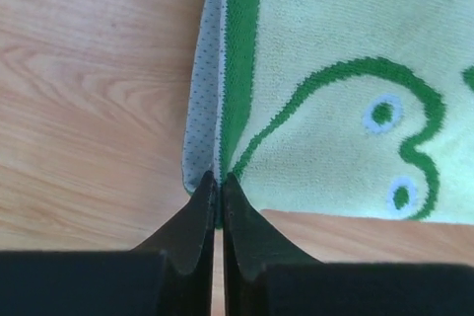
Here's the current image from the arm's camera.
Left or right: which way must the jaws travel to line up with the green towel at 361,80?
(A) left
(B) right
B

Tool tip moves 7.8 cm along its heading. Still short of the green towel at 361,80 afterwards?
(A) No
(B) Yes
A

